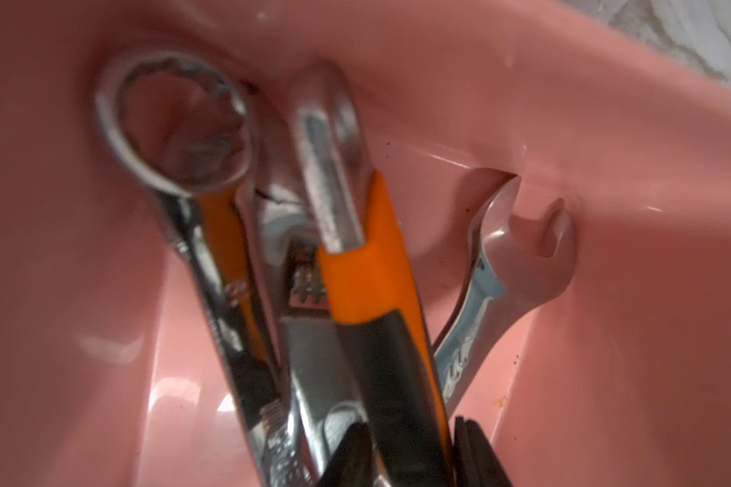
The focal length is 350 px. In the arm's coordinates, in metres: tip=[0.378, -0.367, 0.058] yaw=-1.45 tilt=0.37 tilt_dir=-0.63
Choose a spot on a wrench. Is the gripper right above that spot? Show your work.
Wrench: pixel (515, 279)
Where the gripper would land: (415, 439)
Error right in the picture ~ 0.042 m
Error up in the picture ~ 0.032 m
Picture right, in the arm's axes = (cos(yaw), sin(yaw)) = (cos(-1.45), sin(-1.45)) = (0.121, -0.993)
Picture up, in the arm's axes = (-sin(yaw), cos(yaw)) = (0.993, 0.121)
Move = error right * picture right + error up * picture up = 0.042 * (0.121, -0.993) + 0.032 * (0.993, 0.121) = (0.037, -0.038) m
Target = tip + move = (0.378, -0.367) + (0.037, -0.038) = (0.415, -0.405) m
Distance to move = sqrt(0.037**2 + (-0.038)**2) = 0.053 m
Lined up (within 0.02 m)? 0.053 >= 0.02, so no
